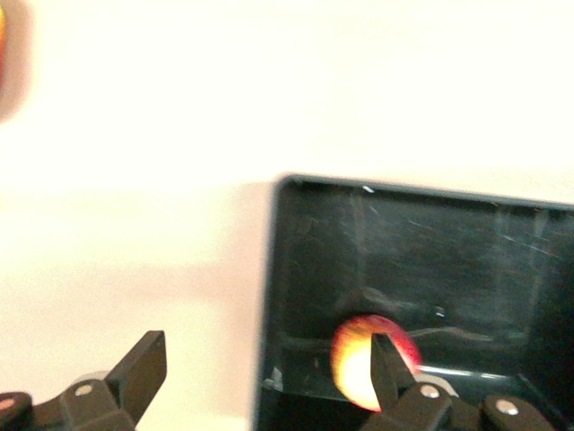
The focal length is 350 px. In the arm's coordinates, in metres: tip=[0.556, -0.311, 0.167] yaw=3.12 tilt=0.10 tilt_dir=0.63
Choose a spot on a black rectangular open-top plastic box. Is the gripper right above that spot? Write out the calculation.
Black rectangular open-top plastic box: at (471, 271)
Where the gripper would land: (292, 258)
Gap right in the image ≈ 0.165 m
Gap up in the image ≈ -0.011 m
Image right, in the arm's axes = (cos(yaw), sin(yaw)) = (cos(3.12), sin(3.12)) = (-1.000, 0.022)
Image up, in the arm's axes = (-sin(yaw), cos(yaw)) = (-0.022, -1.000)
Move = gap right × image right + gap up × image up = 0.165 × (-1.000, 0.022) + (-0.011) × (-0.022, -1.000) = (-0.165, 0.015) m
Goal = tip + move = (0.556, -0.311) + (-0.165, 0.015) = (0.391, -0.296) m
Length of the move = √((-0.165)² + 0.015²) = 0.166 m
Lined up (within 0.02 m)? 0.166 ≥ 0.02, so no
